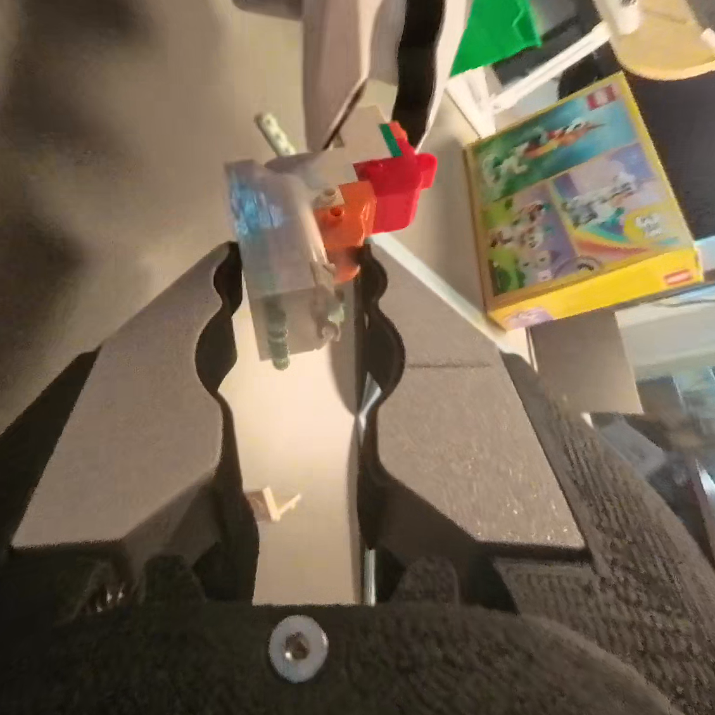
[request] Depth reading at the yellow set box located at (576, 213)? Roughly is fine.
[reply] 414 mm.
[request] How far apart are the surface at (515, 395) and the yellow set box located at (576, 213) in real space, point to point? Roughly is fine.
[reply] 376 mm.
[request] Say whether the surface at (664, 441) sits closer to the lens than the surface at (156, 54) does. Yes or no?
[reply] No.
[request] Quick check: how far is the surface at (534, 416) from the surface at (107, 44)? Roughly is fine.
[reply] 192 mm.
